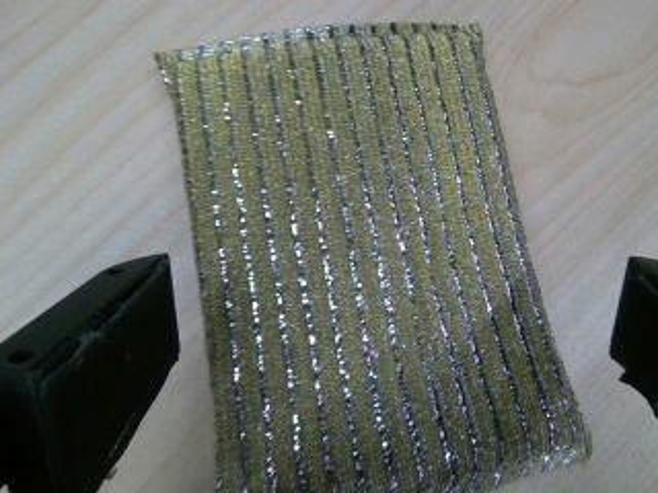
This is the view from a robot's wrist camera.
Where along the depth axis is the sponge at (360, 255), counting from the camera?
0.116 meters
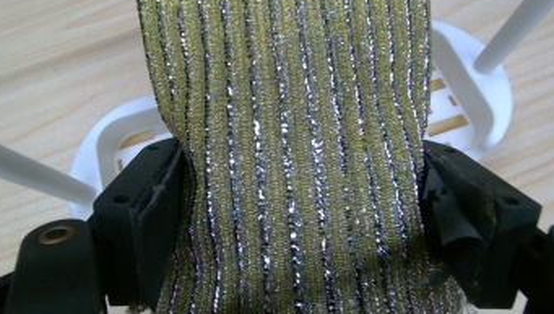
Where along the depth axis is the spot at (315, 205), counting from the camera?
0.077 meters
